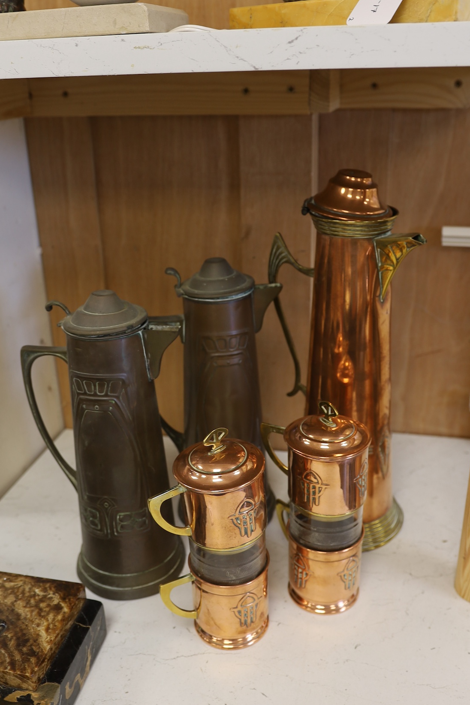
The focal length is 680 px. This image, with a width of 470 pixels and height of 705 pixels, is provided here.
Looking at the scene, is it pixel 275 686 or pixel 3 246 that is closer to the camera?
pixel 275 686

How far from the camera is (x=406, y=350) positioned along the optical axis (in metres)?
1.03

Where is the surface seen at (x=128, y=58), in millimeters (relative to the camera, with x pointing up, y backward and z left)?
(239, -546, 87)

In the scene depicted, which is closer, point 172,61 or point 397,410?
point 172,61

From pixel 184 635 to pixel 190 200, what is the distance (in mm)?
575

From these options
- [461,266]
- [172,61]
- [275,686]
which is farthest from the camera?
[461,266]

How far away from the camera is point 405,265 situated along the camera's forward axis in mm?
983

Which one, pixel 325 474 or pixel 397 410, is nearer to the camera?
pixel 325 474

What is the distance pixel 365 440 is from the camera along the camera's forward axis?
2.25ft

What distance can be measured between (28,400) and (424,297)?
0.58 meters

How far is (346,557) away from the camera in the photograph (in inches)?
28.2

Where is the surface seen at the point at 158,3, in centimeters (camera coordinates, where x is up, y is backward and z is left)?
(45, -87, 10)

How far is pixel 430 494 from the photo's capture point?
3.06 feet

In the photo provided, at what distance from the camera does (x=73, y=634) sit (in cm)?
66

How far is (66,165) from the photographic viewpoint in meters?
0.98

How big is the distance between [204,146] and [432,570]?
623 millimetres

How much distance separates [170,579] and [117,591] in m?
0.06

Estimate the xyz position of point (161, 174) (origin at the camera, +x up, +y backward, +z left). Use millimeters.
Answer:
(256, -968, 106)

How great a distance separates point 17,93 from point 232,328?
0.45 metres

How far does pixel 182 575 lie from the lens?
2.61 ft

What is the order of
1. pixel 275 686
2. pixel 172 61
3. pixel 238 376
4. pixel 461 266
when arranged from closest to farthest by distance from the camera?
1. pixel 172 61
2. pixel 275 686
3. pixel 238 376
4. pixel 461 266

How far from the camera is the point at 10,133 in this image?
928mm

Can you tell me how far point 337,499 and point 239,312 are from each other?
230mm
